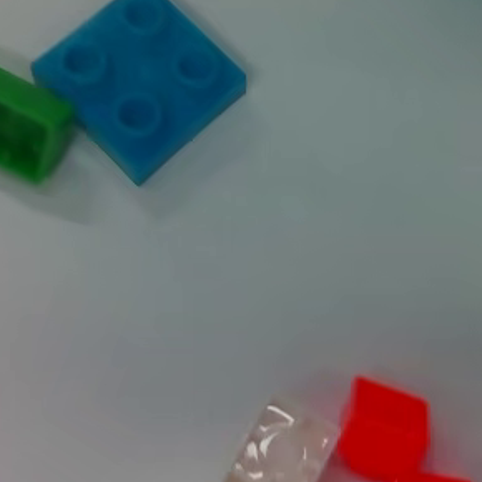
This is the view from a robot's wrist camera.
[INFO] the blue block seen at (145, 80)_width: 0.032 m
